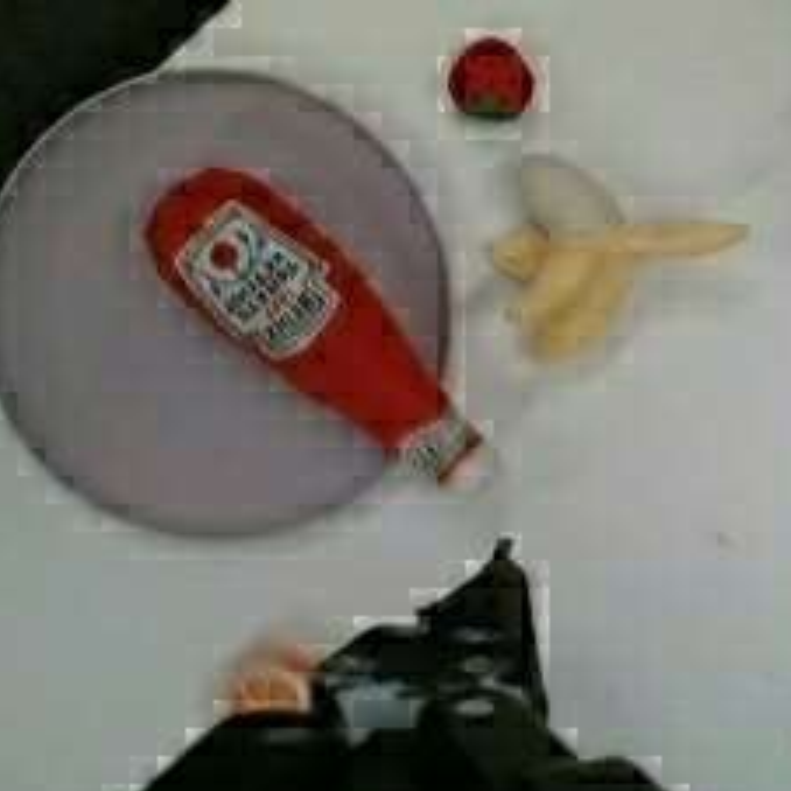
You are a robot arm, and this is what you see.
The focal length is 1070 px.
**Question:** The ketchup at (264, 274) stays where it is. Does the small strawberry at (491, 82) need to be moved left or right to reach it?
**Answer:** left

**Question:** Can you confirm whether the small strawberry at (491, 82) is narrower than 0.02 metres?
**Answer:** No.

**Question:** The ketchup at (264, 274) stays where it is. Does the small strawberry at (491, 82) need to move up or down in the image to get there?
**Answer:** down

